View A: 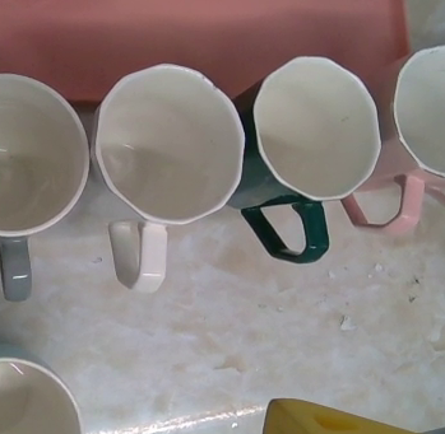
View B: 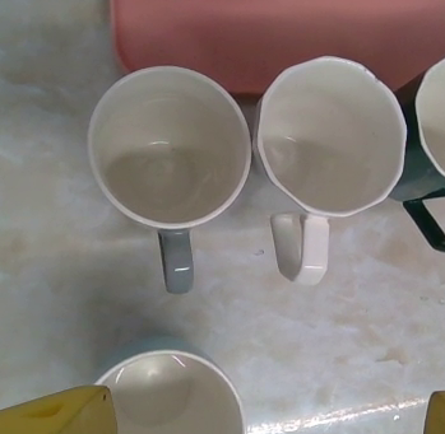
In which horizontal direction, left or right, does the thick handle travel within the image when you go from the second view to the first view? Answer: left
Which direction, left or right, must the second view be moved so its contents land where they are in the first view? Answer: left
